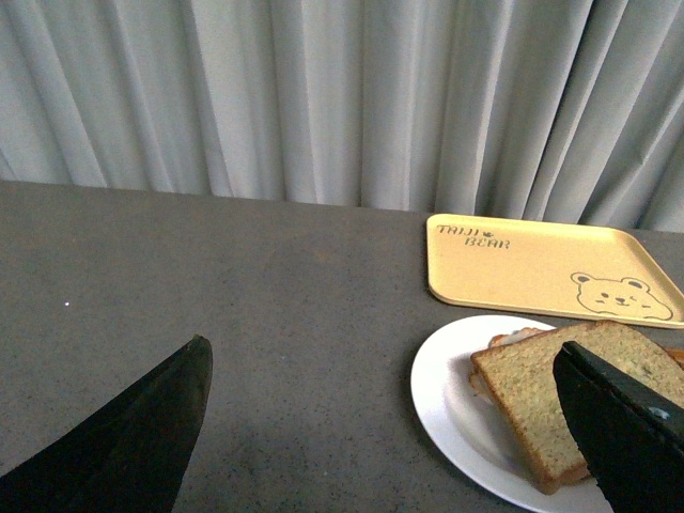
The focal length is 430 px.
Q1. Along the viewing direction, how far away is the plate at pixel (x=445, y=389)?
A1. 38.2 centimeters

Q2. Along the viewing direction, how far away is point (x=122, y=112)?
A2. 70.3 centimeters

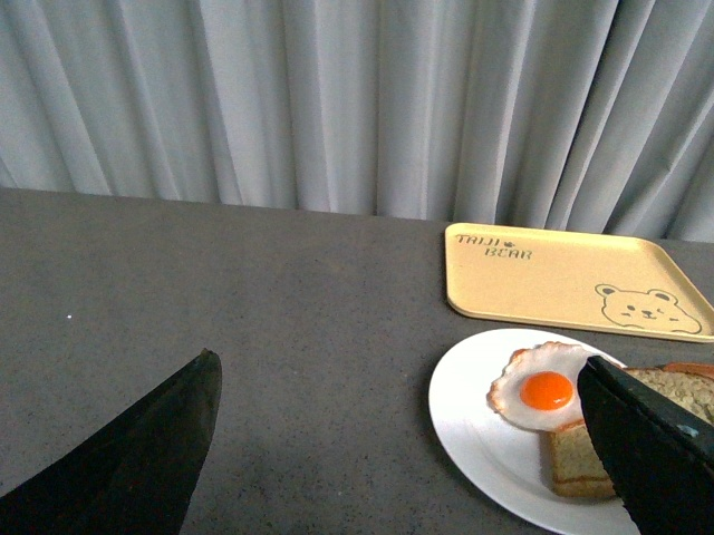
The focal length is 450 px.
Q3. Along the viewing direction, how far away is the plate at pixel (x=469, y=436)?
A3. 35.6 centimeters

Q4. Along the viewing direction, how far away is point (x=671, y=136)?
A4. 59.0 centimeters

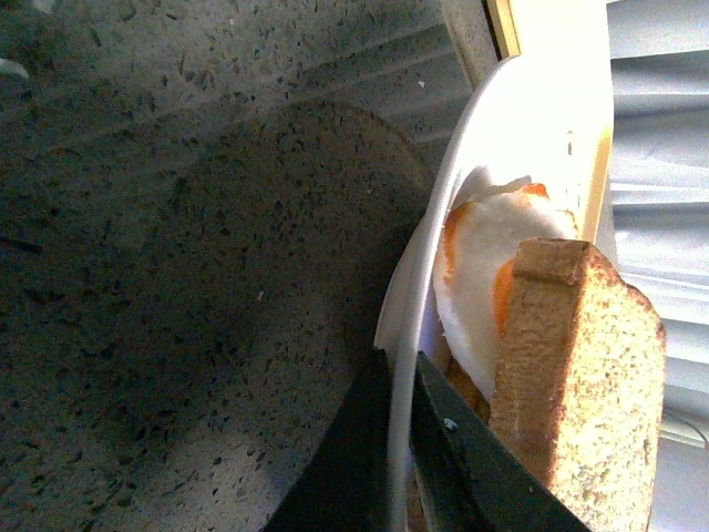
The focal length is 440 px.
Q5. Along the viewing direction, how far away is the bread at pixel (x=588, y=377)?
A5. 12.2 centimeters

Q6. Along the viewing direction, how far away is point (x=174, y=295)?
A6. 8.2 centimeters

